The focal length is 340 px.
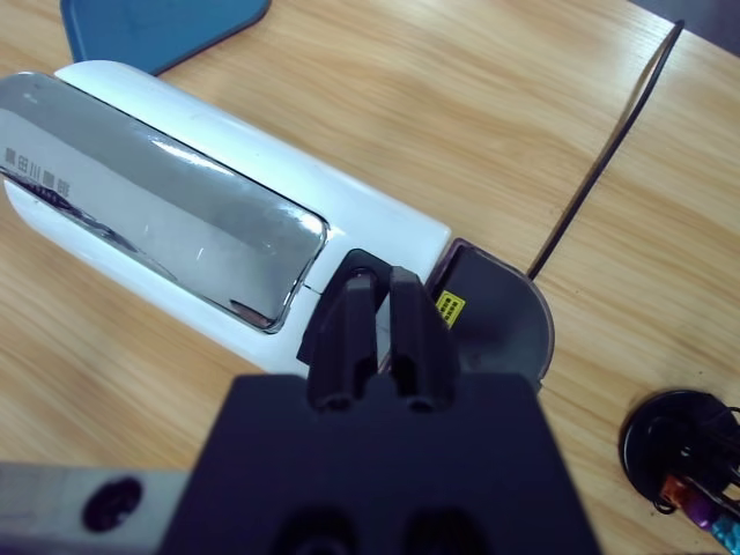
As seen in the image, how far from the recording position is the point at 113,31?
0.381m

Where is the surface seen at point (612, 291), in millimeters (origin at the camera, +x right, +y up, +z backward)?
(218, 2, -321)

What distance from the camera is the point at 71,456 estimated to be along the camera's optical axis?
38.3cm

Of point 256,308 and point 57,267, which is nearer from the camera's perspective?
point 256,308

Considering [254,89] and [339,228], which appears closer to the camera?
[339,228]

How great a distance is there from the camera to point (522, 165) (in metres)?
0.331

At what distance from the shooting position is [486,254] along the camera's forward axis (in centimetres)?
17.2

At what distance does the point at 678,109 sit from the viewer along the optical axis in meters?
0.314

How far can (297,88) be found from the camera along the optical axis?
35.8 centimetres

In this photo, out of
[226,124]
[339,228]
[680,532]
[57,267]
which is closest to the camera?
[339,228]

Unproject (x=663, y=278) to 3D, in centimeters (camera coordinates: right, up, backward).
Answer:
(26.3, 1.5, -31.6)

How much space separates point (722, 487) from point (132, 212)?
48.2cm

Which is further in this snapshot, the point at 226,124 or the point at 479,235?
the point at 479,235

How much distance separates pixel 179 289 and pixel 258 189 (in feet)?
0.169

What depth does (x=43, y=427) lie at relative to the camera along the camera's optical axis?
0.388 metres

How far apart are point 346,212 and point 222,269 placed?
5.2 centimetres

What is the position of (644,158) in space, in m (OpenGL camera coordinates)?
(0.248, 0.126, -0.318)

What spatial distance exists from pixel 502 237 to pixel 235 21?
36.5cm

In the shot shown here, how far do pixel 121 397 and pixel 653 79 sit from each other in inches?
24.86

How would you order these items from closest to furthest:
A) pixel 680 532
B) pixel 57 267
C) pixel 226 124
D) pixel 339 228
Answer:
pixel 339 228
pixel 226 124
pixel 680 532
pixel 57 267

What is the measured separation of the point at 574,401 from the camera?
0.325 meters

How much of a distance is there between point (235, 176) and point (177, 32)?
0.378m

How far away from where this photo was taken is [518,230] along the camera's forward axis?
0.331 meters
